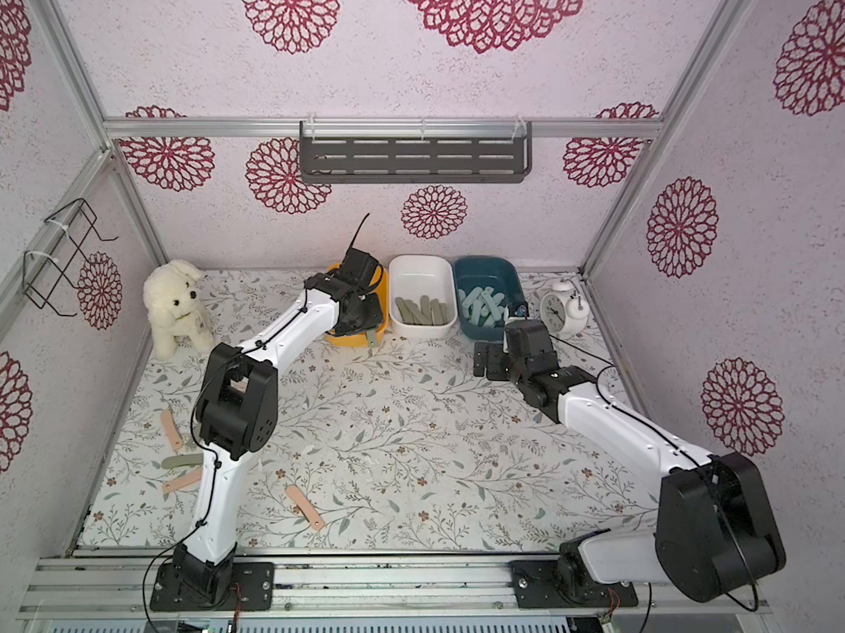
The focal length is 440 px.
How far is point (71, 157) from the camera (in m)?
0.875
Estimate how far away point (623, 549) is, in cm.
56.9
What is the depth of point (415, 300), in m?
1.168
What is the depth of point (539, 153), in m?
1.016
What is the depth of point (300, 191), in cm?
109.2
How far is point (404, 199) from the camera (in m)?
1.116
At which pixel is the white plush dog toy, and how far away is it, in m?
(177, 318), 0.966 m
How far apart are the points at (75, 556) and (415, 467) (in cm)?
65.3
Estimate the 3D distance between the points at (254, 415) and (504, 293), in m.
0.833
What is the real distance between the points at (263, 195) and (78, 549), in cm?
82.9
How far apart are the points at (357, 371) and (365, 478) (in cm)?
24.8
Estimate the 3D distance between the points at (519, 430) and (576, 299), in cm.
32.0
